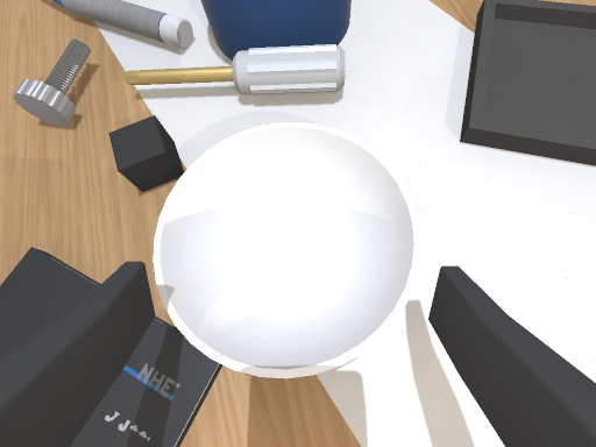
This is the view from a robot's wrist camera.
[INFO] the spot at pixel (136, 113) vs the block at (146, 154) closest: the block at (146, 154)
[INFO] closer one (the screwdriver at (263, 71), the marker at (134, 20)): the screwdriver
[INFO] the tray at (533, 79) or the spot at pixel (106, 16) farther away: the spot at pixel (106, 16)
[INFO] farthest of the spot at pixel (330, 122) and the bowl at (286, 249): the spot at pixel (330, 122)
